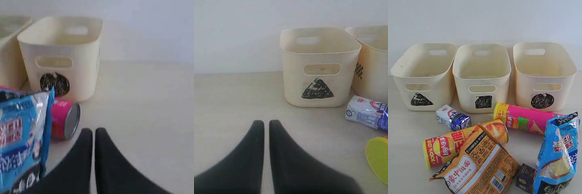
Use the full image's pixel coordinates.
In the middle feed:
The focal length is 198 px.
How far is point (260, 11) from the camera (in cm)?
58.3
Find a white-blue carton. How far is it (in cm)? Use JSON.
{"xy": [369, 114], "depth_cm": 39.3}
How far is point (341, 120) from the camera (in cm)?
43.3
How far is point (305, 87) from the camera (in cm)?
44.1
